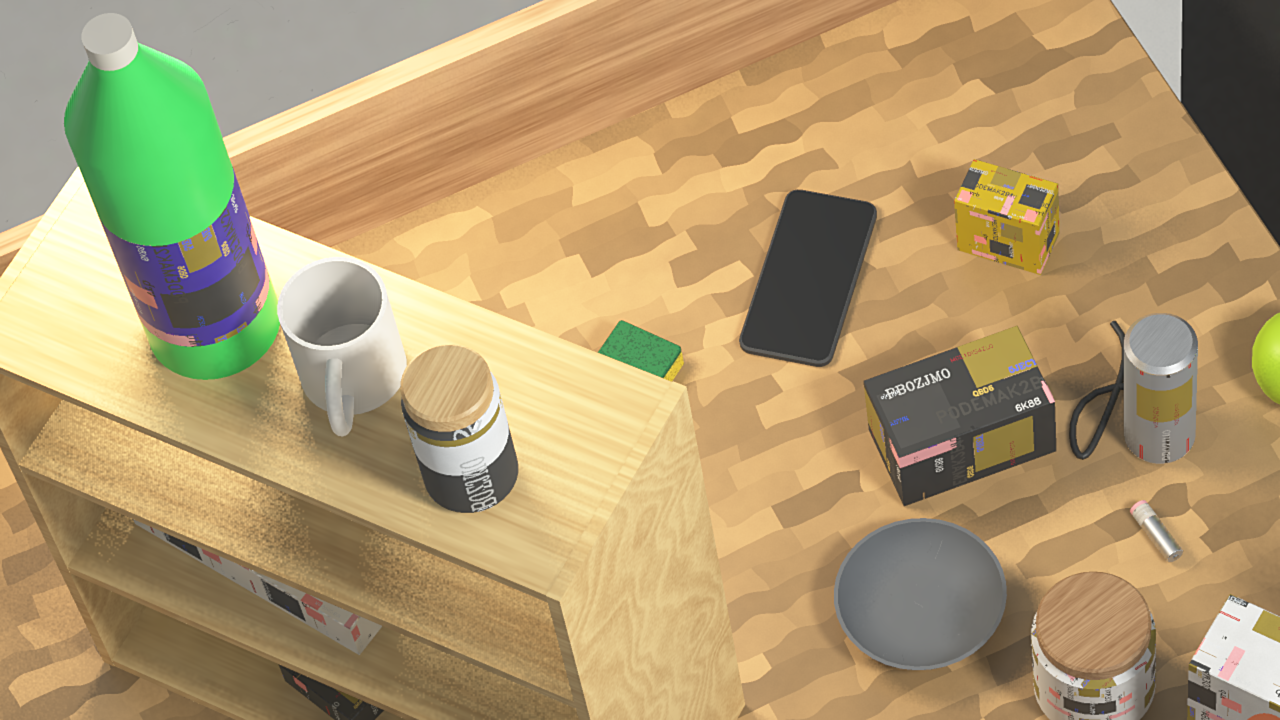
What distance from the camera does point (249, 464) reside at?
7.998 feet

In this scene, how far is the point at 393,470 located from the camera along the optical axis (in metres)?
2.424

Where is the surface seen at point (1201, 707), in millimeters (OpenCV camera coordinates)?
(385, 238, 2643)

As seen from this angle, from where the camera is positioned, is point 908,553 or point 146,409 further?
point 908,553

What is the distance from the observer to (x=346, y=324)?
97.68 inches

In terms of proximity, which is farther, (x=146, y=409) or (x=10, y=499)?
(x=10, y=499)

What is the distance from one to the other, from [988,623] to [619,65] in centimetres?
55.6

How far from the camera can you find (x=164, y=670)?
286.0 centimetres

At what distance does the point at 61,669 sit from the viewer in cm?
288.1

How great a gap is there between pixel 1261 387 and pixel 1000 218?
0.237m

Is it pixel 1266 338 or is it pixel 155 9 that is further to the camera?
pixel 155 9

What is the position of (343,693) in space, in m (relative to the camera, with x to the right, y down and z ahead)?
(-0.216, 0.243, 2.801)

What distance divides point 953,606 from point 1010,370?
18.0cm

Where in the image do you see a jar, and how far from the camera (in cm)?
(1094, 650), 268.4 cm

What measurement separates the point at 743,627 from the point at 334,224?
1.585ft

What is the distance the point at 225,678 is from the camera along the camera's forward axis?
112.22 inches

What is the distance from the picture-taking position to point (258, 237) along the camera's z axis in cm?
253.1

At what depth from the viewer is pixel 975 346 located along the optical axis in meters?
2.859
